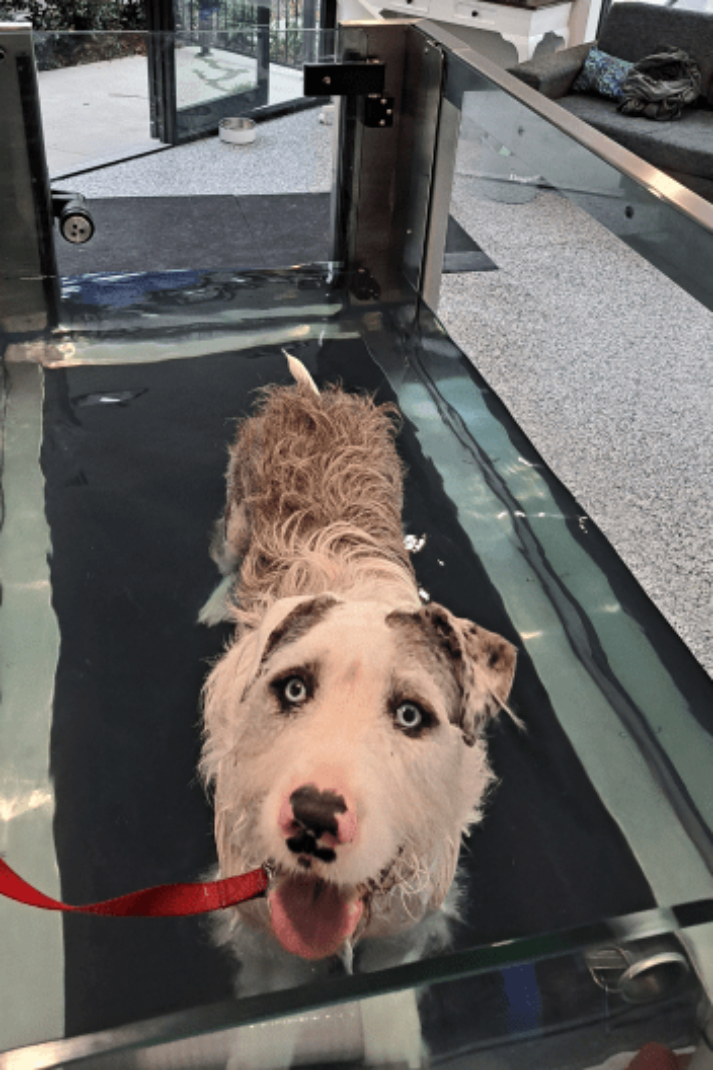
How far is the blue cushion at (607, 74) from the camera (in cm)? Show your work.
Edges: (577, 76), (622, 95)
Real size ~ 21.4 cm
Size in pixels = sqrt((622 - 577)**2 + (95 - 76)**2) = 49 px
Focal length ~ 910 px
Distance from the camera = focal length * real size / size in pixels = 910 * 21.4 / 49 = 397.4 cm
